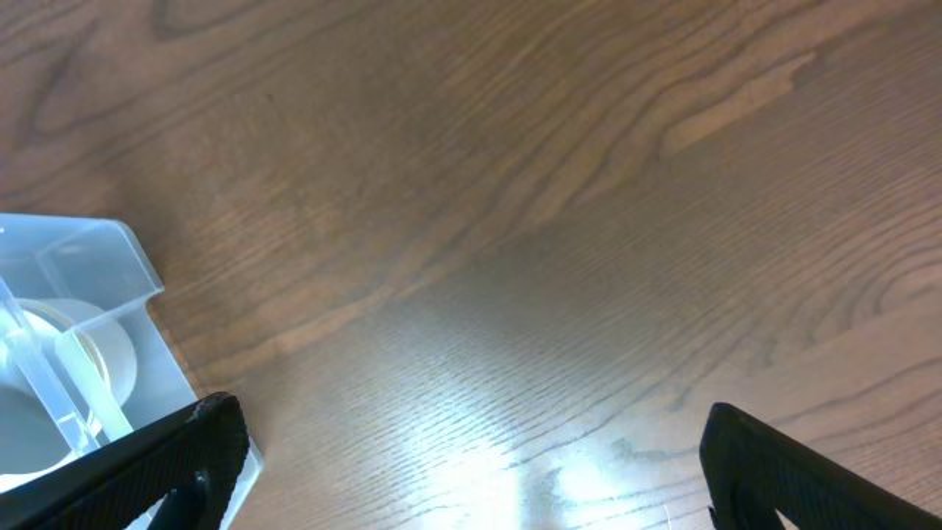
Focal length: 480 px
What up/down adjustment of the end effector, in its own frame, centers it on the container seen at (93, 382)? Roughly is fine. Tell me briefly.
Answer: Move the gripper 0.10 m down.
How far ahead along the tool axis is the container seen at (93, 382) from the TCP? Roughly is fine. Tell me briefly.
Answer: 0.15 m ahead.
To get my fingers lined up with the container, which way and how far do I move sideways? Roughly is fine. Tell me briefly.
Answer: 0.22 m left.
